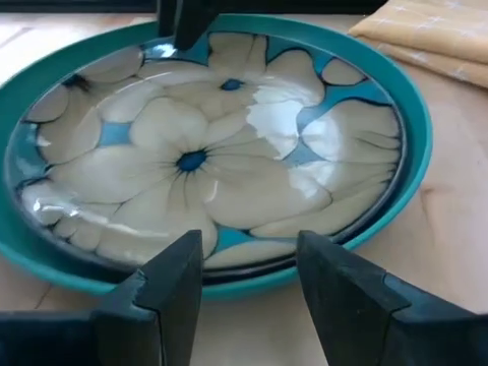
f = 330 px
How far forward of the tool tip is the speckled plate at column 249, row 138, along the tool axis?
0.098 m

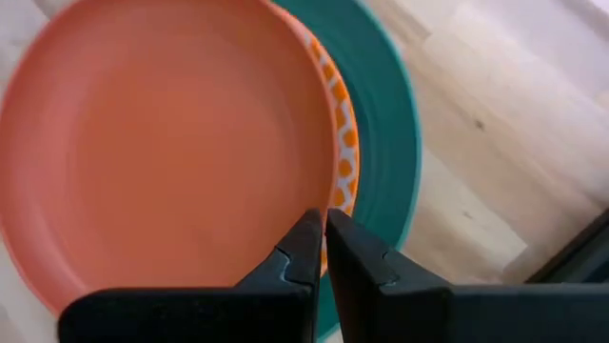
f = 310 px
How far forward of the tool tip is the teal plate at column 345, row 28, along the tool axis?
0.095 m

